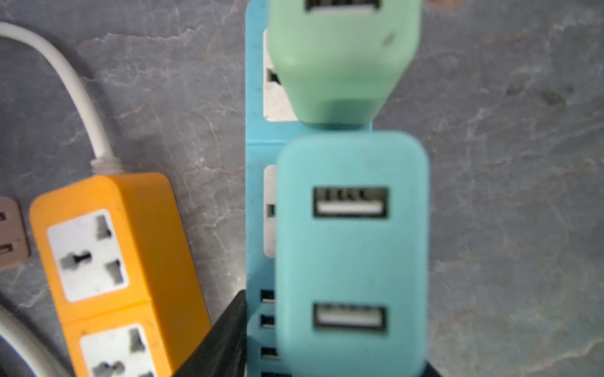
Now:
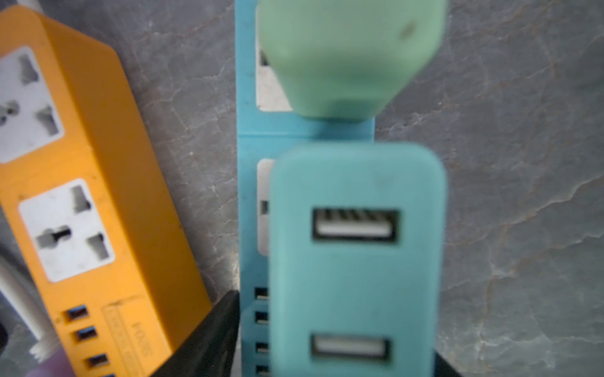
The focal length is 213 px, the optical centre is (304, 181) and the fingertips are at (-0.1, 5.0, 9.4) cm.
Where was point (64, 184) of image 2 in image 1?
[123, 326]
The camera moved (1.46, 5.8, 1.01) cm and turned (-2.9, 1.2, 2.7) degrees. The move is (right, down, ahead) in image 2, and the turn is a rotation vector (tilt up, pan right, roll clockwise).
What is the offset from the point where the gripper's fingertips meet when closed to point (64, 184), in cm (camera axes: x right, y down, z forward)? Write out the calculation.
Match in image 1: (123, 326)
Lens distortion: small
With the camera's turn undone = (123, 326) rotated by (2.9, -1.2, -2.7) degrees = (128, 321)
Disparity in y = 321 - 184 = 137 px
Pixels from centre = 321 - 181 = 140 px
Depth = (focal length * move down - pixels from centre * move ahead) / disparity = (213 * 5.8 - 140 * 1.01) / 137 = (1235.4 - 141.4) / 137 = 1094 / 137 = 8.0 cm
Right of the camera = (x - centre x) * depth / focal length = (64 - 304) * 8.0 / 213 = -9.0 cm
Down from the camera = (y - centre y) * depth / focal length = (184 - 181) * 8.0 / 213 = 0.1 cm
Offset = (right, down, depth) - fingertips = (-9.0, 0.1, 8.0) - (-0.1, 5.0, 9.4) = (-8.9, -4.9, -1.4) cm
Between the fingers? no
